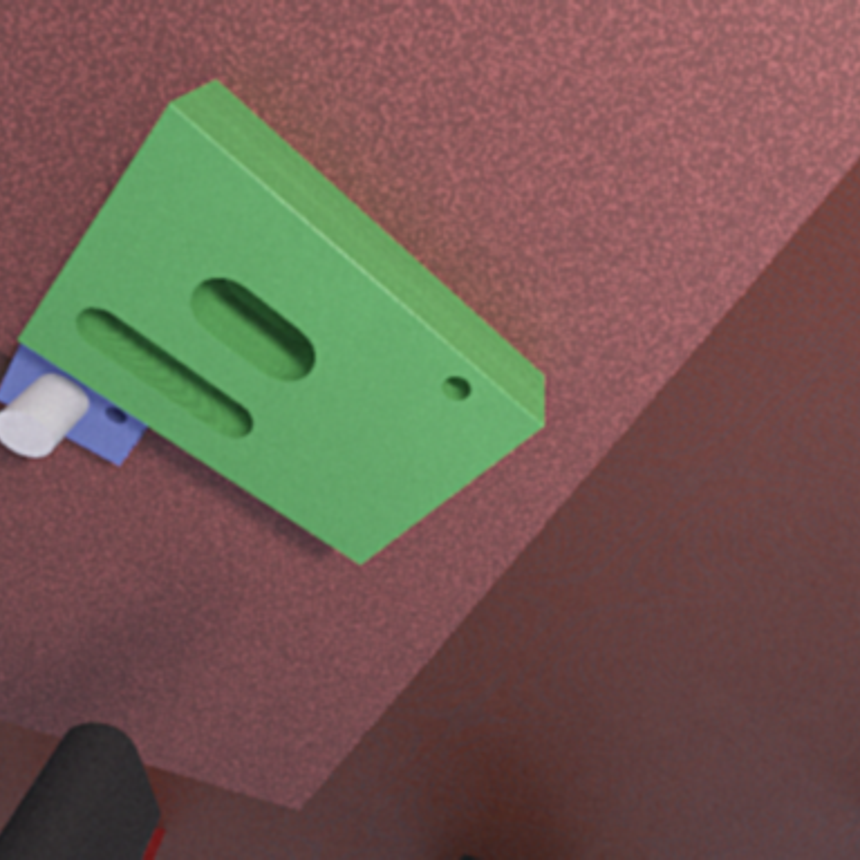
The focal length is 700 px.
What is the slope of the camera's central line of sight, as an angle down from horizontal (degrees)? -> 53 degrees
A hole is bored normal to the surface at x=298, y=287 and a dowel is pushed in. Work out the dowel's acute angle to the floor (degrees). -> 90 degrees
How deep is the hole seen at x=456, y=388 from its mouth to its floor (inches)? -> 0.5 inches
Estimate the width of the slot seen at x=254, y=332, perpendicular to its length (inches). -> 1.4 inches
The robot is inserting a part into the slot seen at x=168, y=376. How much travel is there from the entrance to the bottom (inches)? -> 1.0 inches
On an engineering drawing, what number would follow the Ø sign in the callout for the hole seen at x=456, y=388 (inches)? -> 0.6 inches
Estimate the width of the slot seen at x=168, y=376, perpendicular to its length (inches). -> 1.0 inches
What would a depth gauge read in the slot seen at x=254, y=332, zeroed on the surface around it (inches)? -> 1.6 inches
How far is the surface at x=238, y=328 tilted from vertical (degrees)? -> 0 degrees
